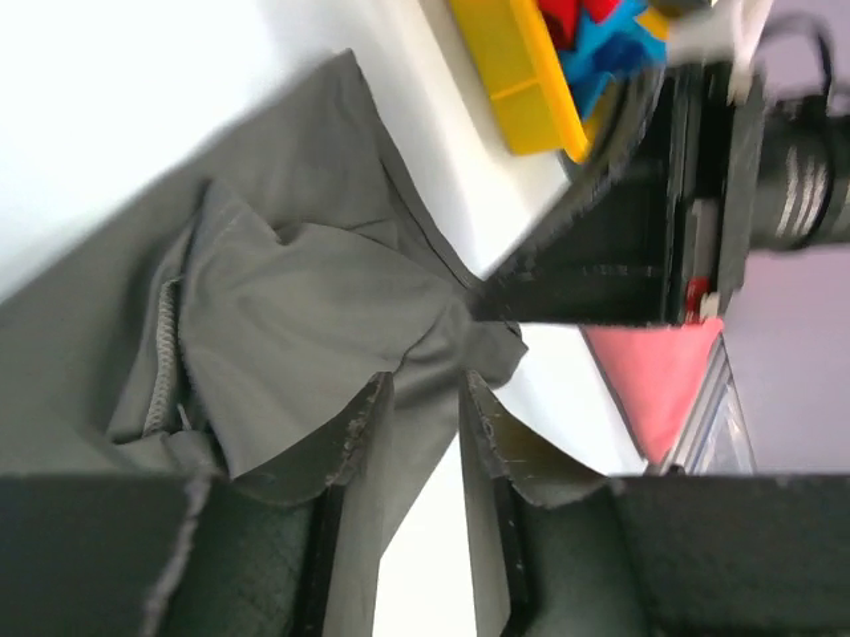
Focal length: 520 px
am I lined up on the cloth @ (311, 279) to within 2 in
Write 1 for yes and 0 for no.
Answer:
0
what's the forward distance to the cloth @ (311, 279) from the fingertips along the approach axis
Answer:
Around 4 in to go.
